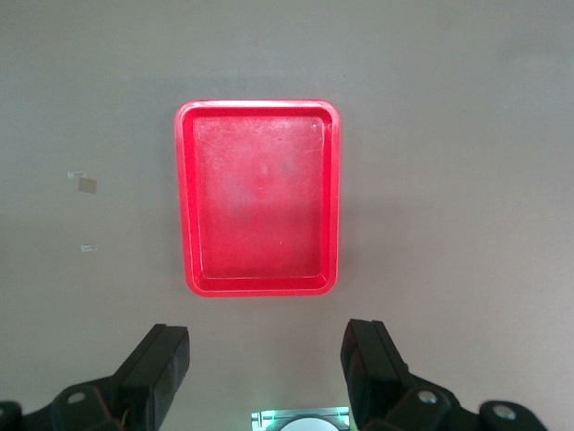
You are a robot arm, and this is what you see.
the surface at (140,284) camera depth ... 65.2cm
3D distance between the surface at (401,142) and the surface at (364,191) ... 10.3cm
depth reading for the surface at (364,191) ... 62.1cm
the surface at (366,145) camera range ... 60.5cm
